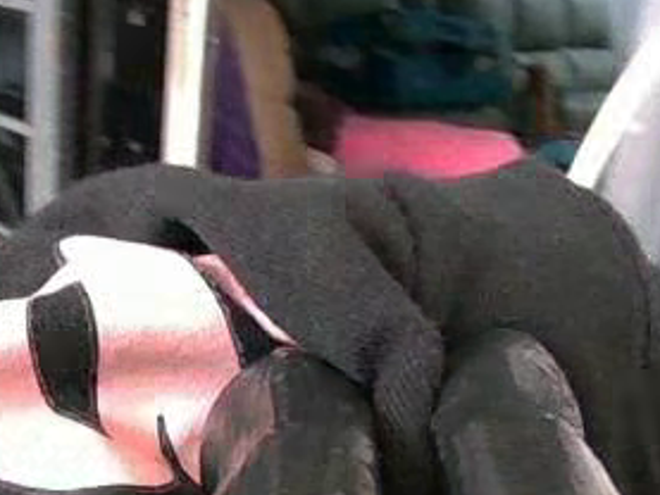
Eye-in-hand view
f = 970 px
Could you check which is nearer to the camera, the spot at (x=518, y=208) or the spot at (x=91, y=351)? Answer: the spot at (x=91, y=351)
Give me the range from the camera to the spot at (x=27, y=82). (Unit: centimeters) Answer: roughly 104.7 cm
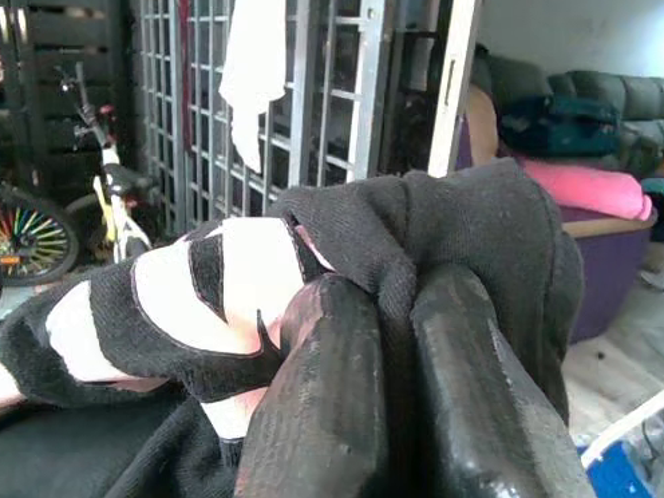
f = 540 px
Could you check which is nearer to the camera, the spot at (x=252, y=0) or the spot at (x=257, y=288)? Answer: the spot at (x=257, y=288)
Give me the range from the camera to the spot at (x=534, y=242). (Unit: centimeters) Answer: roughly 11.2 cm
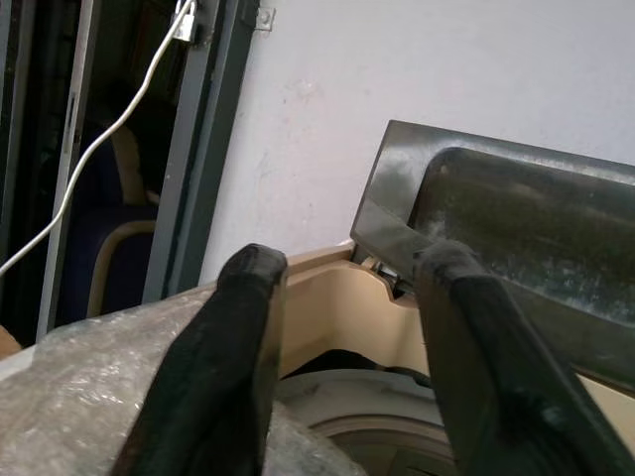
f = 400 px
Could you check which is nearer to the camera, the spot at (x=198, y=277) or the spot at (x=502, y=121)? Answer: the spot at (x=502, y=121)
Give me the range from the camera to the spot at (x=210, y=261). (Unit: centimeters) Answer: roughly 75.8 cm
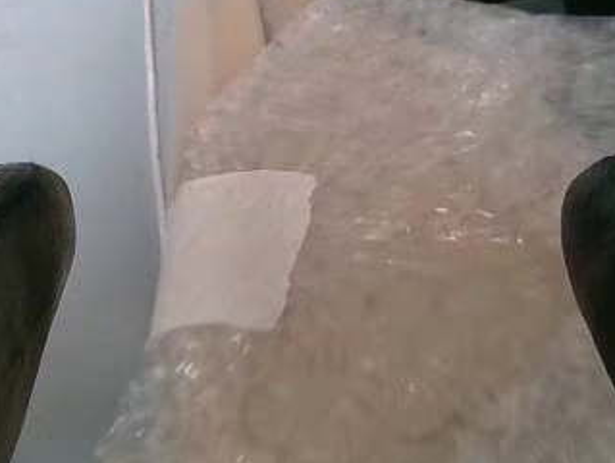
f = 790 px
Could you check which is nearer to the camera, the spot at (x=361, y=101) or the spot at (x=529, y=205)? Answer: the spot at (x=529, y=205)
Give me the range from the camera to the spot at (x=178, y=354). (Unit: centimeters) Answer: roughly 14.5 cm
